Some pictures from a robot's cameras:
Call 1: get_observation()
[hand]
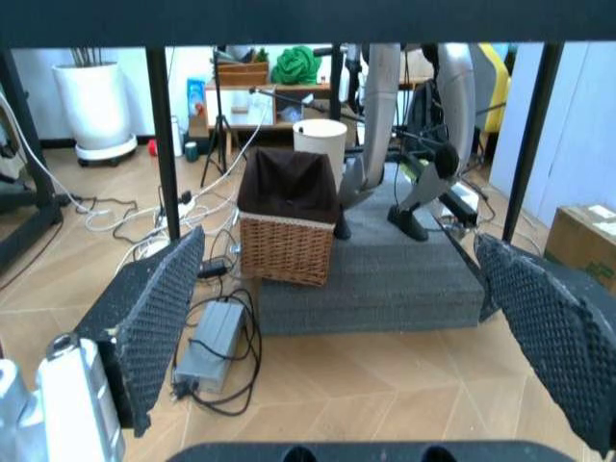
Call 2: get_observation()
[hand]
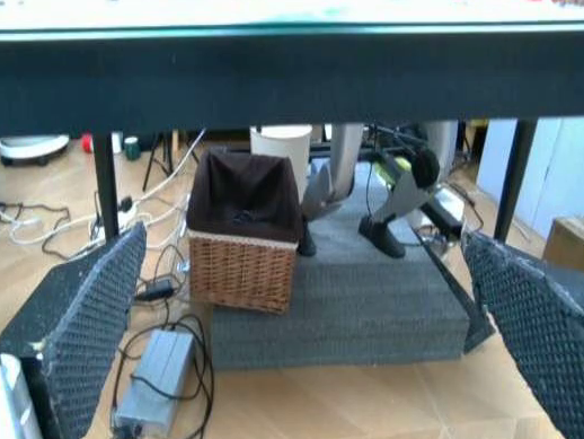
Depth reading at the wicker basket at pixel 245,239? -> It's roughly 0.99 m from the lens.
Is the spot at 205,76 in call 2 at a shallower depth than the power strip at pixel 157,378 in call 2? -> yes
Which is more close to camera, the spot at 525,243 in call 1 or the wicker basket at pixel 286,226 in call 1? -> Closer: the wicker basket at pixel 286,226 in call 1
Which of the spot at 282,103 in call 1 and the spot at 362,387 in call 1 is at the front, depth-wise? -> The spot at 362,387 in call 1 is the nearer one.
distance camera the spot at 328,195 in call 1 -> The camera is 1.11 m from the spot at 328,195 in call 1.
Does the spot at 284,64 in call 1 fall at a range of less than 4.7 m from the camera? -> yes
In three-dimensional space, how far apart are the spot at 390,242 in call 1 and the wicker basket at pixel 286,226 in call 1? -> They're about 0.51 m apart.
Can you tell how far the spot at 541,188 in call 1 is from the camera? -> I'd estimate 1.68 m.
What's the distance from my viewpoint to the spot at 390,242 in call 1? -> Close to 1.28 m.
